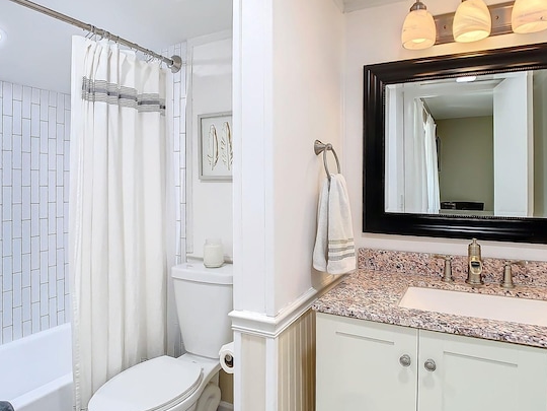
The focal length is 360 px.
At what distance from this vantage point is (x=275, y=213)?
1216 mm

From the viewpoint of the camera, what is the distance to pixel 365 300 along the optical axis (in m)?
1.31

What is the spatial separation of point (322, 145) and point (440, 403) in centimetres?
101

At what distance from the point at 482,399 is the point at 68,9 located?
7.77 feet

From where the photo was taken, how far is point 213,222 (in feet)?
6.95

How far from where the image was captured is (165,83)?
2.08m

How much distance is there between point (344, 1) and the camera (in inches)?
70.0

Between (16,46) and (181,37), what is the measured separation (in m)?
0.88

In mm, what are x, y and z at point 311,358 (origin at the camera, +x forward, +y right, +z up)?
(1571, 165, -659)

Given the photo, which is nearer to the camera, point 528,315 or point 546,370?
point 546,370

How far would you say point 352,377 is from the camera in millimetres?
1253

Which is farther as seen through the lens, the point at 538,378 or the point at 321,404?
the point at 321,404

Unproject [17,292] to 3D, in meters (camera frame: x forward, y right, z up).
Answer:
(2.53, -1.73, -0.59)

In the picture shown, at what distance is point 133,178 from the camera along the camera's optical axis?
189 centimetres

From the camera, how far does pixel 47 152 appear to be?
106 inches

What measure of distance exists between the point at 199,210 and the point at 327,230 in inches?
37.8

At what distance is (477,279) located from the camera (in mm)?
1480

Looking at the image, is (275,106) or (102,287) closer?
(275,106)

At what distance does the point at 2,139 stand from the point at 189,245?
4.76ft

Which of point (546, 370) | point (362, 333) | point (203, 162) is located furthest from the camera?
point (203, 162)

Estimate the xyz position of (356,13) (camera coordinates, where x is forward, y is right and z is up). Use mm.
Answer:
(1792, 411, 952)

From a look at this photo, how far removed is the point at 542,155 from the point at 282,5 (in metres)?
1.18

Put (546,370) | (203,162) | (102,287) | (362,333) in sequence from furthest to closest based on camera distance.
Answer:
(203,162) → (102,287) → (362,333) → (546,370)
